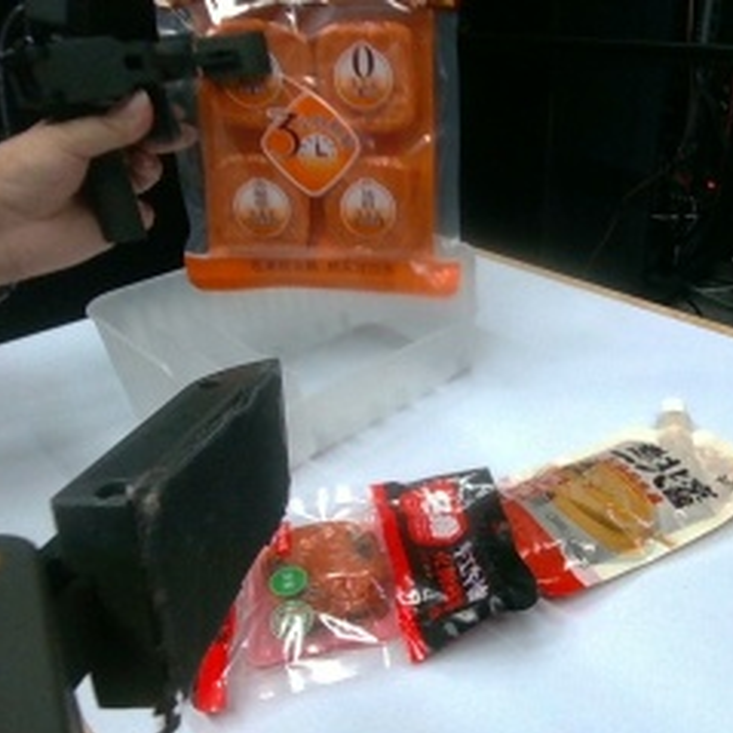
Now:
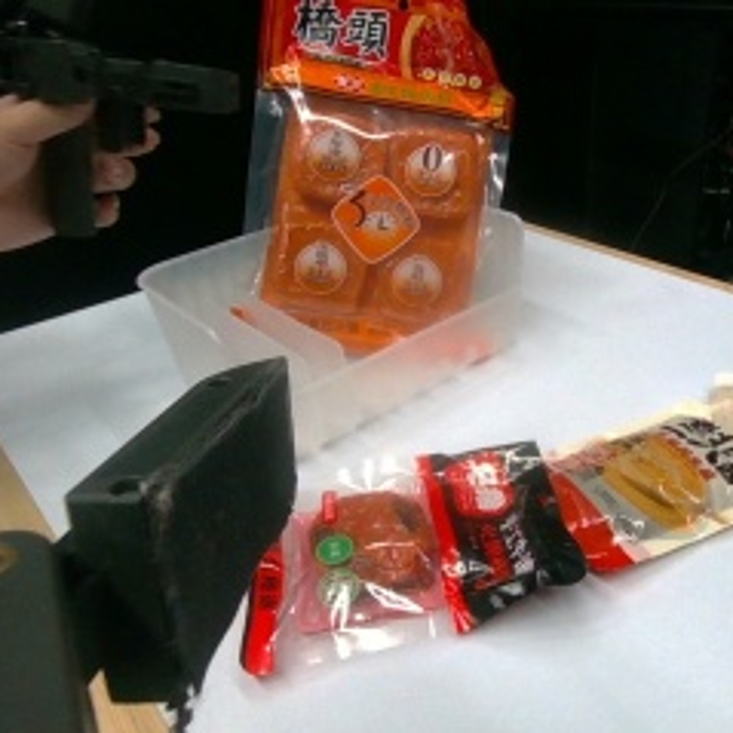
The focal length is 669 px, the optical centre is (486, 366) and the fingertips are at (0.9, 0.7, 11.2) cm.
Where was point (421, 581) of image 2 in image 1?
[375, 610]
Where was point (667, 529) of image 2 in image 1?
[616, 553]
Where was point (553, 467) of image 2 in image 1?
[506, 494]
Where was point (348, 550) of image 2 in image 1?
[302, 581]
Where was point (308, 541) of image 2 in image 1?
[261, 573]
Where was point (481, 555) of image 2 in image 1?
[435, 583]
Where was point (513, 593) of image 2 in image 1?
[467, 620]
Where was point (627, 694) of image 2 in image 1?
[579, 718]
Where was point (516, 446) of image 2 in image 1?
[469, 473]
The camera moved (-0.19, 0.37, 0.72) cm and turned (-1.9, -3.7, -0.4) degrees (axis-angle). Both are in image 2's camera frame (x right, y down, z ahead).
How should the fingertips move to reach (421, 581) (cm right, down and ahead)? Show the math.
Same point in image 1: (375, 610)
Lens distortion: small
Without the rotation = (375, 610) rotated by (1.9, 3.7, 0.4) degrees = (418, 583)
Parallax in x = 418 − 421 = -3 px, too small to triangulate
Depth ≈ 30.1 cm
Right of the camera = (x − centre x) × depth / focal length = (421 − 486) × 30.1 / 669 = -2.9 cm
Down from the camera = (y − centre y) × depth / focal length = (581 − 366) × 30.1 / 669 = 9.7 cm
From the fingertips = (right, down, depth) − fingertips = (-2.9, 9.7, 30.1) − (0.9, 0.7, 11.2) = (-3.8, 9.0, 18.9) cm
If I closed now, would that point be between the fingertips? no
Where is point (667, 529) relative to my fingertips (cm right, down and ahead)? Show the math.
Same point in image 1: (616, 553)
Lens distortion: small
Without the rotation = (616, 553) rotated by (1.9, 3.7, 0.4) degrees = (659, 533)
Parallax in x = 659 − 667 = -8 px, too small to triangulate
Depth ≈ 32.9 cm
Right of the camera = (x − centre x) × depth / focal length = (667 − 486) × 32.9 / 669 = 8.9 cm
Down from the camera = (y − centre y) × depth / focal length = (529 − 366) × 32.9 / 669 = 8.0 cm
From the fingertips = (right, down, depth) − fingertips = (8.9, 8.0, 32.9) − (0.9, 0.7, 11.2) = (8.0, 7.3, 21.7) cm
If I closed now, would that point be between the fingertips? no
